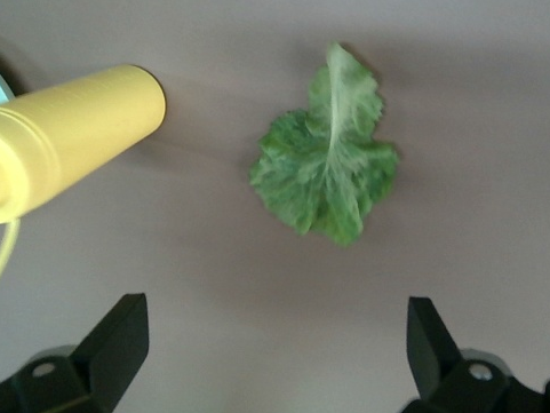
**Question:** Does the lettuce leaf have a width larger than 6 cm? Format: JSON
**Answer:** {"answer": true}

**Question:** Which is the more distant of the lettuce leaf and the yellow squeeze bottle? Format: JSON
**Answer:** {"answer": "lettuce leaf"}

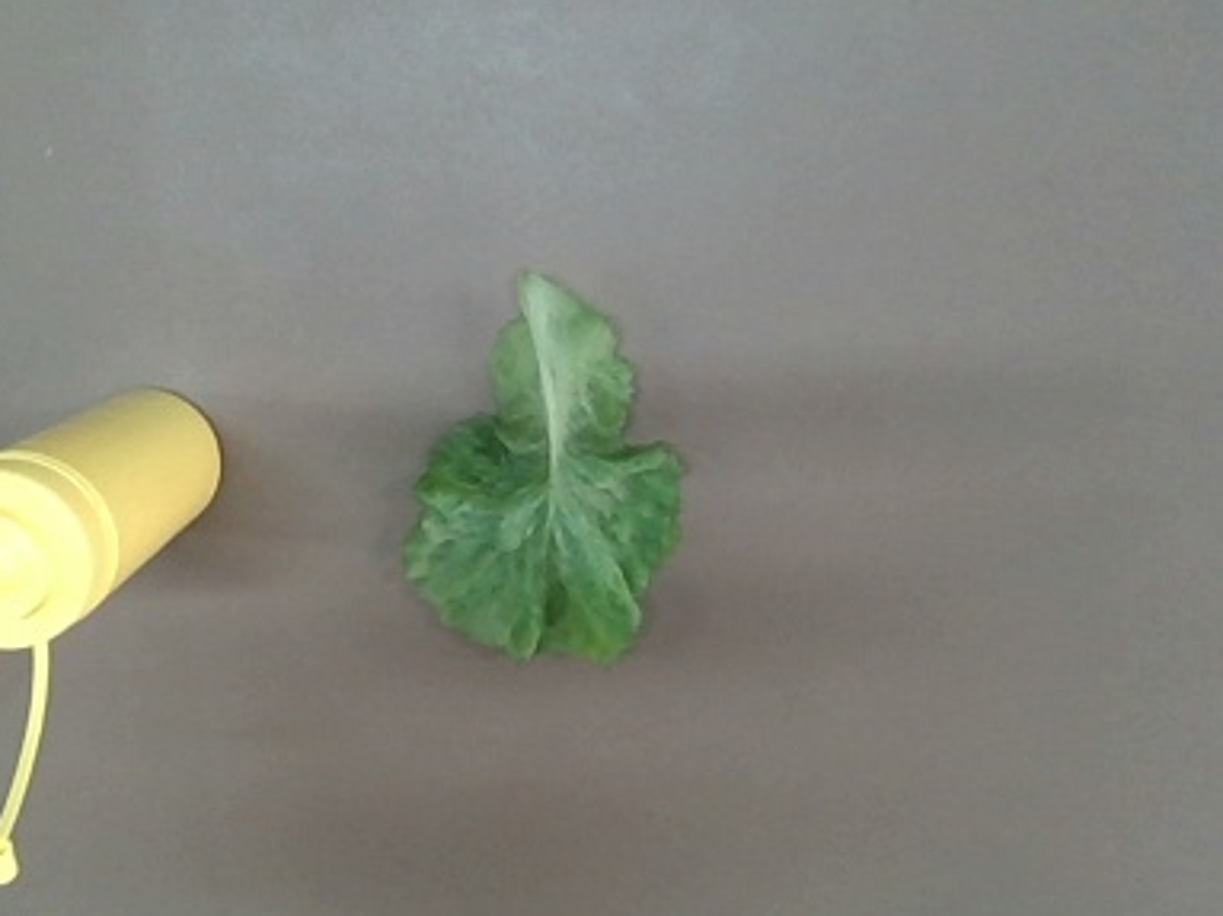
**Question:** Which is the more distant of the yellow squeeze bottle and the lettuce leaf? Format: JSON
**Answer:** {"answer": "lettuce leaf"}

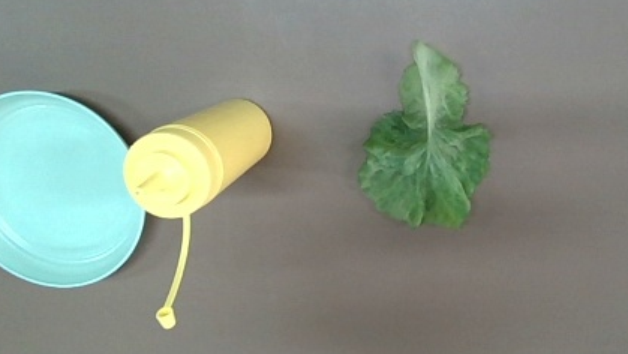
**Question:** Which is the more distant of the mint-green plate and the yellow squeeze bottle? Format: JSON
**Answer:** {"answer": "mint-green plate"}

